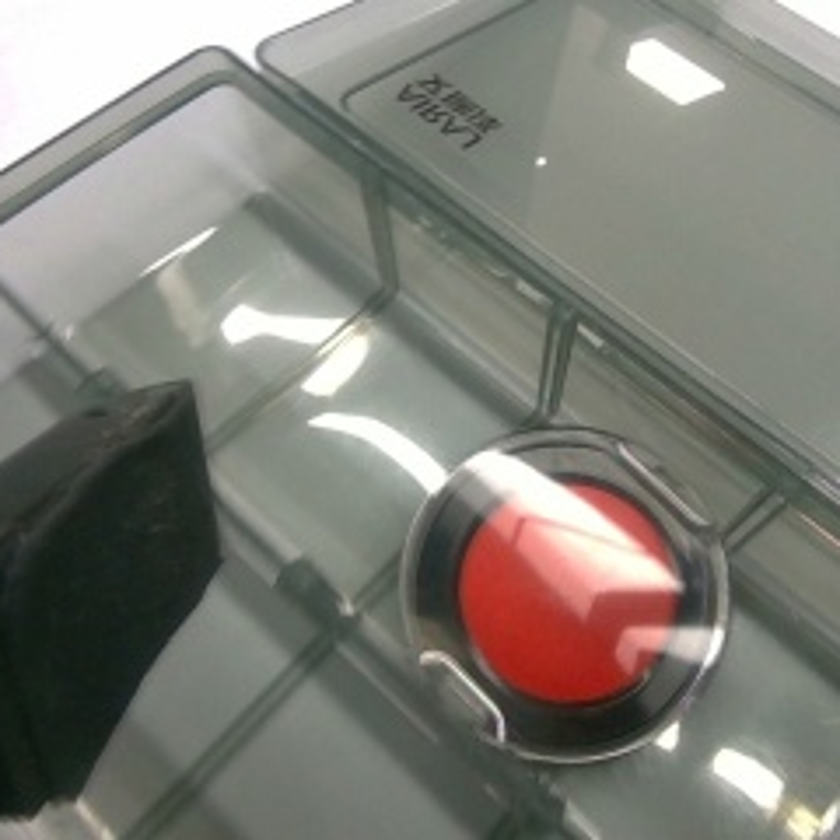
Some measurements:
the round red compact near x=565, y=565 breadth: 6.5 cm
